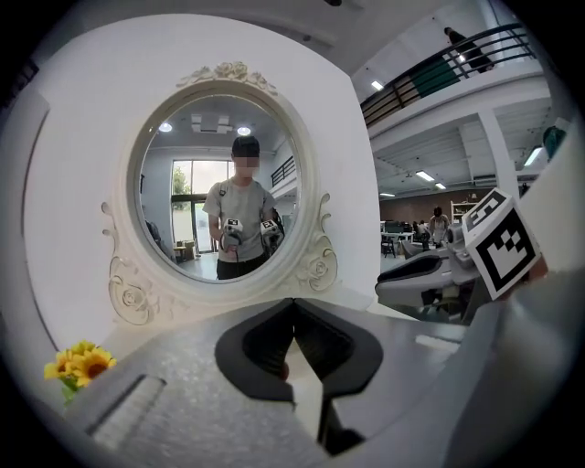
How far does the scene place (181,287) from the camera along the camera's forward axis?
0.825 feet

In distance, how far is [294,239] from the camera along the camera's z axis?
363mm

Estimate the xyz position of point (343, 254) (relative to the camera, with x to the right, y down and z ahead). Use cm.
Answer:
(19.3, 8.3, 48.8)

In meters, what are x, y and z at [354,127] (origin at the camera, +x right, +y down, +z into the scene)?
(0.297, -0.493, 0.524)

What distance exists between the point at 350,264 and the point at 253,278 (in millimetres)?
375

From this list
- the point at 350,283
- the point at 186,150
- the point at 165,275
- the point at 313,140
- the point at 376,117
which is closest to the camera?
the point at 165,275

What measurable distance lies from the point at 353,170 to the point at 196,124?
566 millimetres

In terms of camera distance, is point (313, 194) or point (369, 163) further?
point (369, 163)

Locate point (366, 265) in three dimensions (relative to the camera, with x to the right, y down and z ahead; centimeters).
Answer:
(34.1, 15.0, 56.5)

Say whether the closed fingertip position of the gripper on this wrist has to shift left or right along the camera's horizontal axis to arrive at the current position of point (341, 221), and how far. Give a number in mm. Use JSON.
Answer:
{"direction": "right", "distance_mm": 173}

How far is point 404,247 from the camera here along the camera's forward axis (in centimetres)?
149.1

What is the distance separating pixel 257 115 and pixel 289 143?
0.14 m

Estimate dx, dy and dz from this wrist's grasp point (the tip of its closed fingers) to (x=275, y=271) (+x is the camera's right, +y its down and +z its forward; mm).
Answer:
(-47, 47, 229)

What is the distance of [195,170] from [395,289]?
1.525 feet

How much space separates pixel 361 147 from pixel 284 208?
0.51 meters

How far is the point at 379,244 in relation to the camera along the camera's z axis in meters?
0.61

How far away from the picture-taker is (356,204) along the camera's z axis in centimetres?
52.2

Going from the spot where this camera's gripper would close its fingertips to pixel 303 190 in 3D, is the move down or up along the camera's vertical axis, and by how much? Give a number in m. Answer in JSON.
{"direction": "up", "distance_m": 0.173}

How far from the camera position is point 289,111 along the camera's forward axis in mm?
340

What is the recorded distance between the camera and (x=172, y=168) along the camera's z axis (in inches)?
10.45

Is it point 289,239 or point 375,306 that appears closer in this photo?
point 289,239

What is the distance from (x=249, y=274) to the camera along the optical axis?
0.33 metres

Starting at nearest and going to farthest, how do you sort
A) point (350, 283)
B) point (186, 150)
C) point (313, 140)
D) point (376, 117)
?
point (186, 150) → point (313, 140) → point (350, 283) → point (376, 117)

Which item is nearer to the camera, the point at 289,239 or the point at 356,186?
the point at 289,239

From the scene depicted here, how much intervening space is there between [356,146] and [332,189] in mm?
285

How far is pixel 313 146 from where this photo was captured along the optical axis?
1.250 ft

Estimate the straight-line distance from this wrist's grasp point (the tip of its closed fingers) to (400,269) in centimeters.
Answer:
16.4
